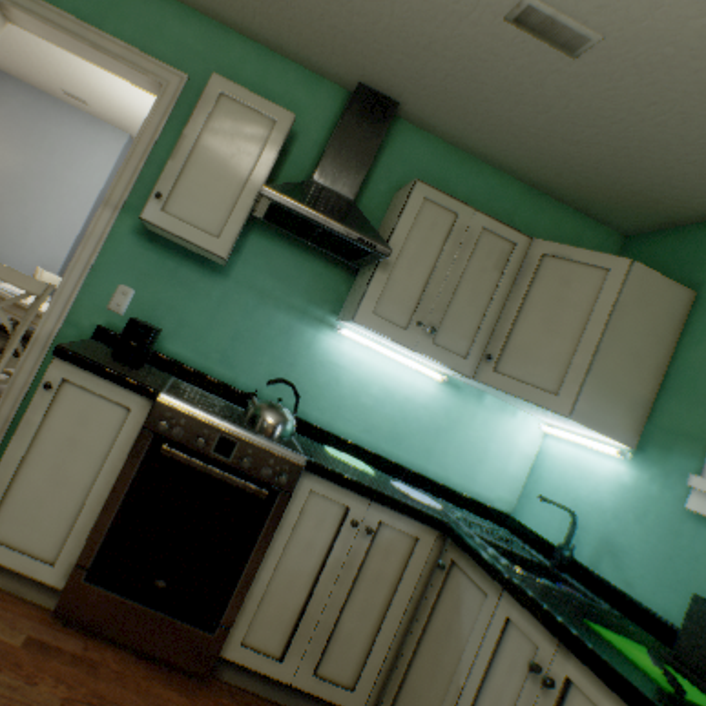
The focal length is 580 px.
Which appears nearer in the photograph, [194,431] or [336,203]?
[194,431]

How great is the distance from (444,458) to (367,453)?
390 mm

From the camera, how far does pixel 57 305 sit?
8.19ft

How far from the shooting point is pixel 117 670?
2.04m

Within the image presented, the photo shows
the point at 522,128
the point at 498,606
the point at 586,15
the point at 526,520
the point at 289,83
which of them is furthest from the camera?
the point at 526,520

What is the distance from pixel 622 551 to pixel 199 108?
2389mm

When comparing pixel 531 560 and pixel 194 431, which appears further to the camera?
pixel 531 560

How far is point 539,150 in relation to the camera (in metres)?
2.63

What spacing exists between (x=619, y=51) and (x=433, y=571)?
1938 millimetres

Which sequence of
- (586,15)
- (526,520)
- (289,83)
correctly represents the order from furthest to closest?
(526,520), (289,83), (586,15)

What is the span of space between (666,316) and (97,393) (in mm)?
2271

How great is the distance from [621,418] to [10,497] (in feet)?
7.70

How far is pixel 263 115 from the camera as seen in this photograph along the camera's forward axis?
2.38 m

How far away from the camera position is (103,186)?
212 inches

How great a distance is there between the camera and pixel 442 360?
2.63 metres

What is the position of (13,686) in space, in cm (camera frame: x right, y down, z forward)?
(-100, 96, 172)

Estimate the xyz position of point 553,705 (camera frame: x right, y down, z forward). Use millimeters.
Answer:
(485, 861, 1633)

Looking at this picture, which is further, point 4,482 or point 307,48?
point 307,48

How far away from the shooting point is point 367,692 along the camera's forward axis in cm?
238

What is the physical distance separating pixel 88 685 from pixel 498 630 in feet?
4.23

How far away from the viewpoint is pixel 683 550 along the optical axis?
7.10 ft

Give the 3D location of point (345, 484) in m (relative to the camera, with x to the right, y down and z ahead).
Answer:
(-0.04, 0.48, 2.26)

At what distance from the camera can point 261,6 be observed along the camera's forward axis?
2.32 m
